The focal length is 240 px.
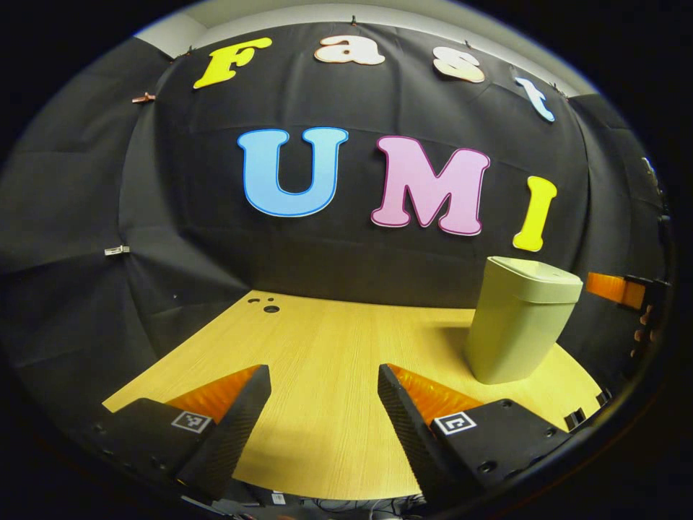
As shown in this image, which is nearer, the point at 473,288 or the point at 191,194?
the point at 191,194

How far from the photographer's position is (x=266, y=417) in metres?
0.30

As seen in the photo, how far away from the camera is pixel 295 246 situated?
28.55 inches

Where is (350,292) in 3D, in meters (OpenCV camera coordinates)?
(0.015, 0.126, 0.791)

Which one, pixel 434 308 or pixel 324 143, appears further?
pixel 434 308

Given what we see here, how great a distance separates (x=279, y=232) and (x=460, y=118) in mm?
737

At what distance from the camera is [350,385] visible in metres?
0.42

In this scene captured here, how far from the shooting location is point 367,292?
78.7cm

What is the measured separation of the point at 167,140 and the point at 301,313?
0.89 meters

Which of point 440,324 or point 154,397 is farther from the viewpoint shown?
point 440,324

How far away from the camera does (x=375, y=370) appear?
0.47 meters

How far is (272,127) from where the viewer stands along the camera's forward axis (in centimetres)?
57.3

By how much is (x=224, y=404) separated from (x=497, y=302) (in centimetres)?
48.8

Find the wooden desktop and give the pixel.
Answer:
(322, 347)

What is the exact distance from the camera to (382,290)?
0.78m

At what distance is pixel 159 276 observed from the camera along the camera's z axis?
614 millimetres

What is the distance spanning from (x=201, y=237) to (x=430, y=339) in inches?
33.41

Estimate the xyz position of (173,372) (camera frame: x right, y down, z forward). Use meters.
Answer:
(-0.371, 0.280, 0.342)
